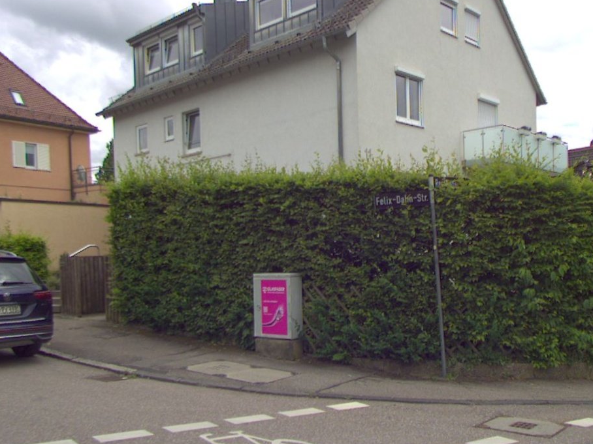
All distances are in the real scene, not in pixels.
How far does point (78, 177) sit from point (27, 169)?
2.68 m

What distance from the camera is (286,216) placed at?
10.2 m

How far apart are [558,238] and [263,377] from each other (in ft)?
15.2

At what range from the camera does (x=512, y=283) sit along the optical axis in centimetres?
931

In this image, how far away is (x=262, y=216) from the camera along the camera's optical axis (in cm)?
1031

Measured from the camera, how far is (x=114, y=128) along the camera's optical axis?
25.6m

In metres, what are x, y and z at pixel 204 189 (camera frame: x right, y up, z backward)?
(-1.55, 0.51, -11.08)

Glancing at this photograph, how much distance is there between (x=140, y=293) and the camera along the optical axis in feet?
41.4

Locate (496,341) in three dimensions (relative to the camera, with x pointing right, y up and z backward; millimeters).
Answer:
(2934, -1679, -9279)

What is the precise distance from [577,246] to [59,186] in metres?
32.6

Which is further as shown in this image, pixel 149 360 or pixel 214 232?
pixel 214 232

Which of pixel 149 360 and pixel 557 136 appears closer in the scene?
pixel 149 360

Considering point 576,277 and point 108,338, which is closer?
point 576,277

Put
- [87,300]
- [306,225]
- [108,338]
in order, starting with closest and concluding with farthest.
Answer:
[306,225] → [108,338] → [87,300]

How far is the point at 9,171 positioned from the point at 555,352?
31.8 meters

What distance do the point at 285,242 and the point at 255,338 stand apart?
5.33ft

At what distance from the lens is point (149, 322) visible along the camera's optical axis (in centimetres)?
1229

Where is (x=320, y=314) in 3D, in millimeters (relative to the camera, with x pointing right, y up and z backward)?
(380, -1363, -9770)

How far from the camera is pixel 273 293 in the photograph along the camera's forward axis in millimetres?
10132

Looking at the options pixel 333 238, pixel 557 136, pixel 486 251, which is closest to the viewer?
pixel 486 251

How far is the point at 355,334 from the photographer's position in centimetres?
951

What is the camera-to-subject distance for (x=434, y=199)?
925cm

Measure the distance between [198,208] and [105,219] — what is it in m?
2.59
